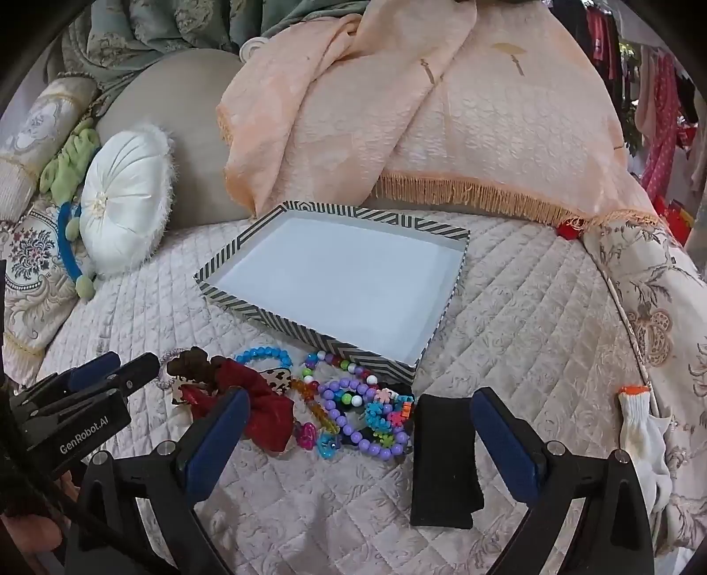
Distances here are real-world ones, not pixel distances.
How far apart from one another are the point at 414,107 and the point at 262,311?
1.207ft

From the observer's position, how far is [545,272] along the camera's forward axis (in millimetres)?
324

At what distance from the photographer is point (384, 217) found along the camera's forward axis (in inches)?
15.46

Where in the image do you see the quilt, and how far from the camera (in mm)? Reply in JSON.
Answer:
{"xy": [530, 309], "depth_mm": 283}

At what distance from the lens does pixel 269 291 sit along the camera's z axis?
13.78 inches

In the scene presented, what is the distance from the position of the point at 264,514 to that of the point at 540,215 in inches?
23.66

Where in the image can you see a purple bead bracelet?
[353, 415]

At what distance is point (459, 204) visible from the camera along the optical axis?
1.414ft

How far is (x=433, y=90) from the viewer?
0.307 m

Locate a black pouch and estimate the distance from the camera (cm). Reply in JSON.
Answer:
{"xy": [444, 459], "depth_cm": 16.9}

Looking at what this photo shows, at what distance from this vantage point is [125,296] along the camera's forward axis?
414mm

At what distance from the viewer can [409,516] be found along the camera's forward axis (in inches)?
6.36

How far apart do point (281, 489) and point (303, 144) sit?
1.643 ft

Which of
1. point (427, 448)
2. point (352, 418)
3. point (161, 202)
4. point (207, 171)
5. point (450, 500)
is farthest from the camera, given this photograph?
point (207, 171)

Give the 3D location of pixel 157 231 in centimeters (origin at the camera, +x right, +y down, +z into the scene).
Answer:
(-42.4, -17.6, 45.3)

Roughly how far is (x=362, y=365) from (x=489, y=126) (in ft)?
1.351

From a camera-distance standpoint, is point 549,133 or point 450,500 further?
point 549,133

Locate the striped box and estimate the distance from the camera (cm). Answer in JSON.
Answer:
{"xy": [283, 323], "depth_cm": 27.7}

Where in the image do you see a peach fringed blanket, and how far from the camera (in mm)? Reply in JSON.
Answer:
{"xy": [441, 110], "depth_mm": 322}

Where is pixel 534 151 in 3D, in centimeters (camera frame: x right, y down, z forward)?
(30.3, -27.7, 32.9)

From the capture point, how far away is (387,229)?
40.1 cm

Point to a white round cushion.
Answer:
[126, 221]

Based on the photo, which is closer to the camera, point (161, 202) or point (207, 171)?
point (161, 202)
